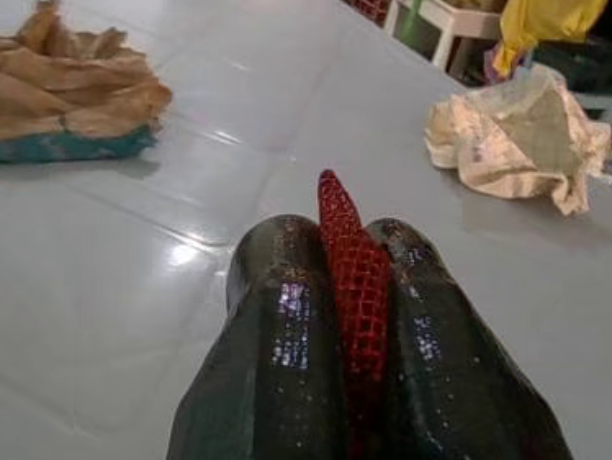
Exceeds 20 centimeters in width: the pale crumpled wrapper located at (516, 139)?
no

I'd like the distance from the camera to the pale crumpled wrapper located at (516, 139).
17.4 inches

